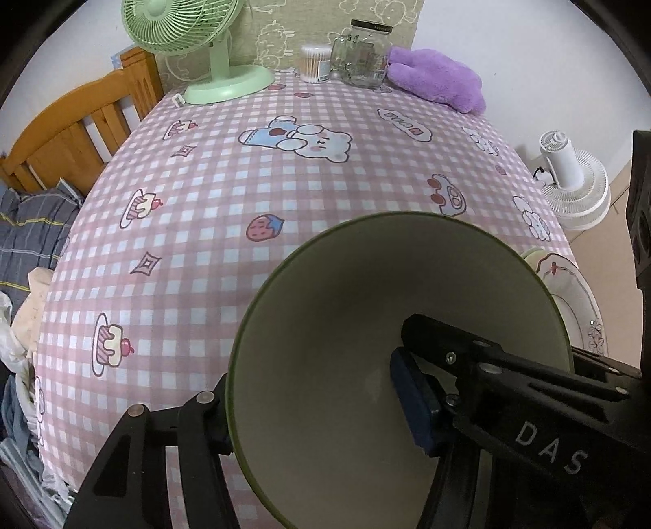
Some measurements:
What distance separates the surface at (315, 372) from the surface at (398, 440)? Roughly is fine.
~6 cm
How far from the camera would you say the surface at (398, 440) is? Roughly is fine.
~10 cm
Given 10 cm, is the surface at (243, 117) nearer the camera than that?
nope
